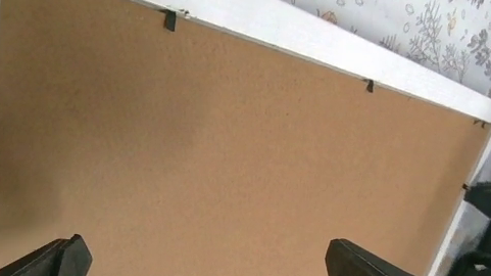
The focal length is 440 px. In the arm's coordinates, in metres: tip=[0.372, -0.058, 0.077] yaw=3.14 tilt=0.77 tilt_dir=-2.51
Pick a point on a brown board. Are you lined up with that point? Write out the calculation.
Brown board: pixel (181, 145)
Where the gripper would land if lowered vertically: (130, 191)
Offset right in the picture ≈ 0.026 m
Offset up in the picture ≈ 0.015 m
Picture right, in the arm's axes = (cos(yaw), sin(yaw)) = (cos(3.14), sin(3.14)) = (-1.000, 0.002)
Picture up, in the arm's axes = (-sin(yaw), cos(yaw)) = (-0.002, -1.000)
Move = offset right × picture right + offset up × picture up = 0.026 × (-1.000, 0.002) + 0.015 × (-0.002, -1.000) = (-0.026, -0.015) m
Target = tip + move = (0.372, -0.058) + (-0.026, -0.015) = (0.346, -0.073) m
Length of the move = √((-0.026)² + (-0.015)²) = 0.030 m
Lined up (within 0.02 m)? 0.030 ≥ 0.02, so no
